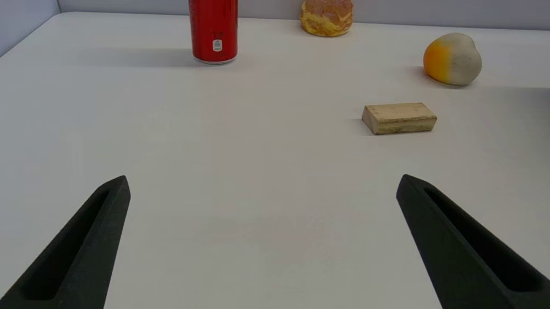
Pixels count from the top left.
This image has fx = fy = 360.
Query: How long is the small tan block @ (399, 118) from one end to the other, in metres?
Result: 0.068 m
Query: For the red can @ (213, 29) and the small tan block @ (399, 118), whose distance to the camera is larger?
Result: the red can
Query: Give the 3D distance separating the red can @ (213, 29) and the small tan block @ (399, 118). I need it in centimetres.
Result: 23.2 cm
